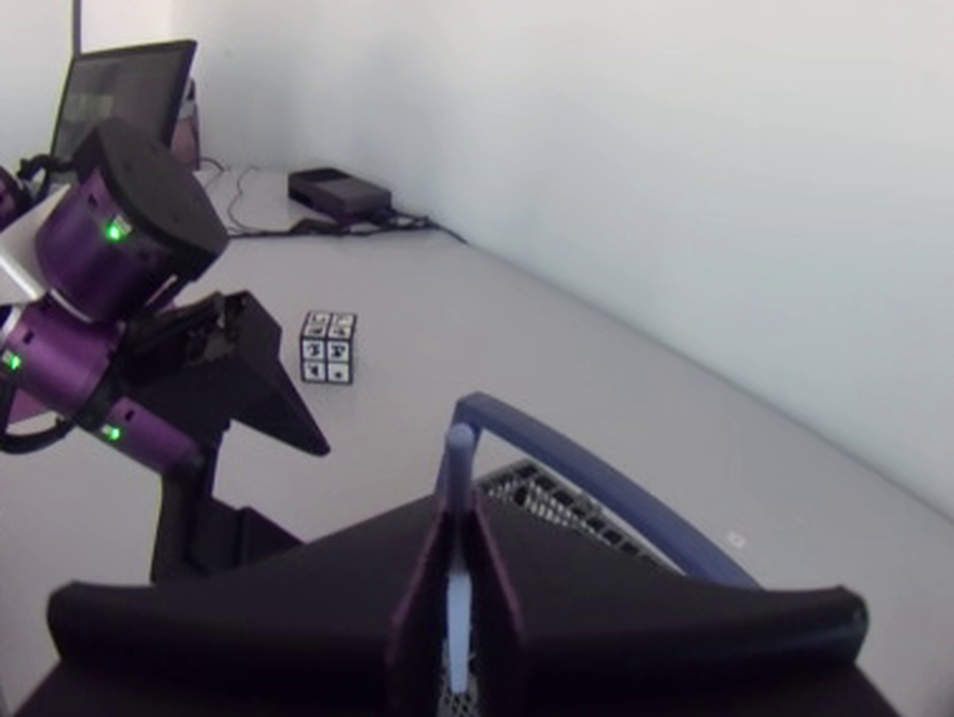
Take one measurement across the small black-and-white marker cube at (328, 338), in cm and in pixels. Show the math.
Physical span: about 8.1 cm
Opposite edges: (328, 311), (328, 382)
Span in pixels = 382 - 311 = 71 px
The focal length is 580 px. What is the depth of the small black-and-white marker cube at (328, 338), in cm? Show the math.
Depth = focal length * physical span / span in pixels = 580 * 8.1 / 71 = 66.2 cm
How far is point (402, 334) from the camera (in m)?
0.761
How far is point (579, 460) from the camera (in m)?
0.254
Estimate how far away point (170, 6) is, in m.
2.027
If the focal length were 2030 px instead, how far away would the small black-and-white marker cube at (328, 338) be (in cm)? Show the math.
Depth = focal length * physical span / span in pixels = 2030 * 8.1 / 71 = 231.6 cm
